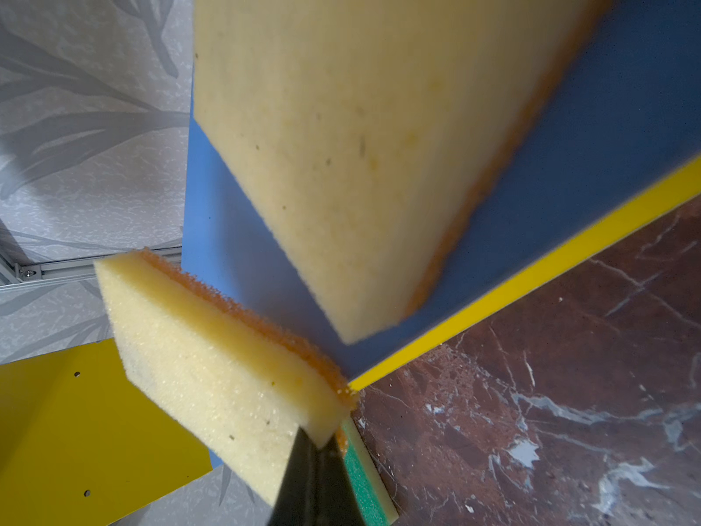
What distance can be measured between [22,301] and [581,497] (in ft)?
2.703

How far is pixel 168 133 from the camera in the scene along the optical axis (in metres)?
0.375

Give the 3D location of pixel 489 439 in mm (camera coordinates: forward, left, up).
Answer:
(226, -97, -119)

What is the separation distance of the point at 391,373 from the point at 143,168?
1.438 ft

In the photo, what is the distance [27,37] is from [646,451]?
0.511m

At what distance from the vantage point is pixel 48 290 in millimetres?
518

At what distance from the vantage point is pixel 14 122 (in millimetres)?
278

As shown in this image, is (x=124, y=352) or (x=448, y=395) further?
(x=448, y=395)

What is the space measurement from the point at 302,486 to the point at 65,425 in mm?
421

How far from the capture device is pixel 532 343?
19.5 centimetres

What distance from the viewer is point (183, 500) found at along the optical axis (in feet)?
1.795

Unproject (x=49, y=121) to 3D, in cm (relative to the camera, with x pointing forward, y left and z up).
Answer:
(29.4, 34.1, 15.1)

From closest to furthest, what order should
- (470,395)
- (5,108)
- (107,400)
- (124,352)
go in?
(124,352) → (470,395) → (5,108) → (107,400)

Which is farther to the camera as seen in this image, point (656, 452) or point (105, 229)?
point (105, 229)

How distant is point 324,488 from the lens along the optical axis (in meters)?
0.066

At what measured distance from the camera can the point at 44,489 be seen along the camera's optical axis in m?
0.270

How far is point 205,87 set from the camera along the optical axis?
104 mm

